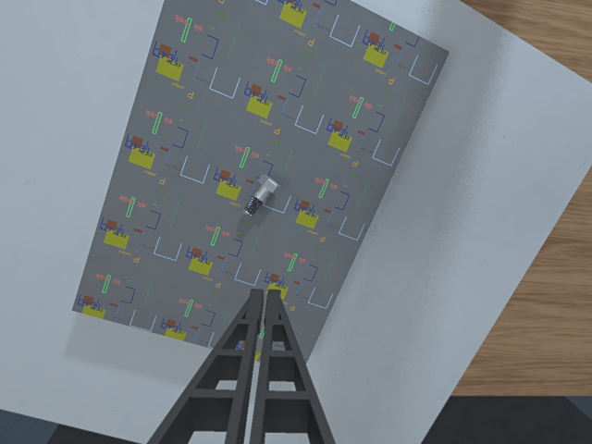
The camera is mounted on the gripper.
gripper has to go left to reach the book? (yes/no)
Yes
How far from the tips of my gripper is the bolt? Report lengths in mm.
93 millimeters
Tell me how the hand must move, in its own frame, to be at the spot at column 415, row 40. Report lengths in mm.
Right by 84 millimeters, up by 96 millimeters and forward by 128 millimeters
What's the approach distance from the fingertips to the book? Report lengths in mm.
106 millimeters
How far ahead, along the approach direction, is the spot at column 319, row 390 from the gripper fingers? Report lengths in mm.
104 millimeters
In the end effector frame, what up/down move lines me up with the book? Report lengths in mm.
Up by 48 millimeters
